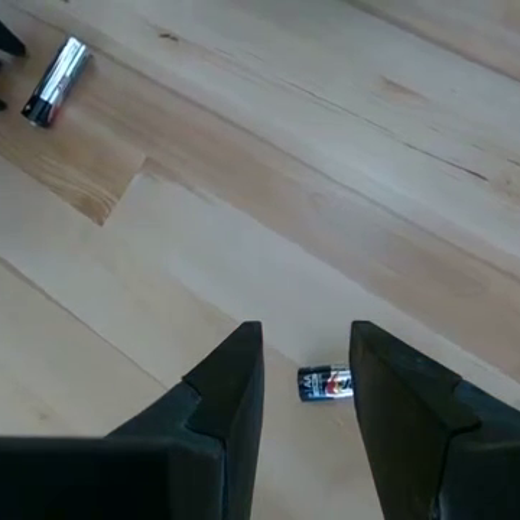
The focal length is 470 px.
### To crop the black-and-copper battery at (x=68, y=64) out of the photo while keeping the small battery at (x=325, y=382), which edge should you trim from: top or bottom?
top

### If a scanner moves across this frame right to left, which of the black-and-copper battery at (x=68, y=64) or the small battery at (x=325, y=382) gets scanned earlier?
the small battery

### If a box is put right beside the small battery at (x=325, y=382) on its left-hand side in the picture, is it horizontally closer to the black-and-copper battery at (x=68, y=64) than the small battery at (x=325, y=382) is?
yes

